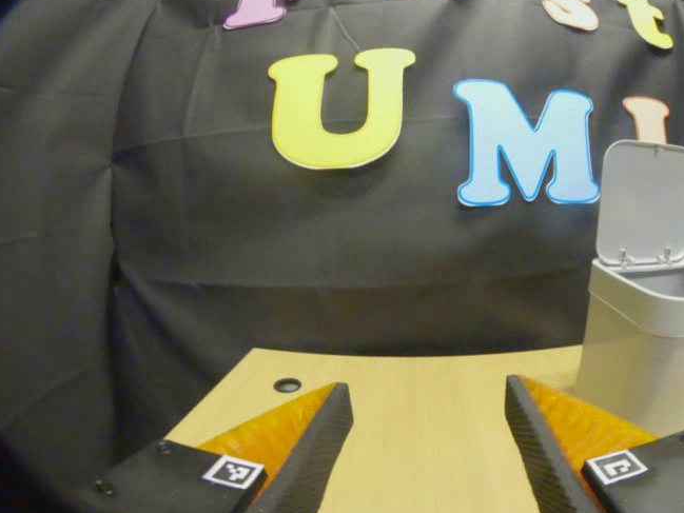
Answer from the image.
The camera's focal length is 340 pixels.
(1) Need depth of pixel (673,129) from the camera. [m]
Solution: Roughly 0.524 meters.
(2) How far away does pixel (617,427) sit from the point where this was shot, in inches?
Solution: Its depth is about 2.8 inches.
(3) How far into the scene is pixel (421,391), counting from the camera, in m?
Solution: Pixel (421,391) sits about 0.610 meters away.
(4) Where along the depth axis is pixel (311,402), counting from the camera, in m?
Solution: Its depth is about 0.132 meters.
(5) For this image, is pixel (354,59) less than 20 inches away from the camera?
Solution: nope
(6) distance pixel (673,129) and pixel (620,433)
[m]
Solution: I'd say 1.050 meters.
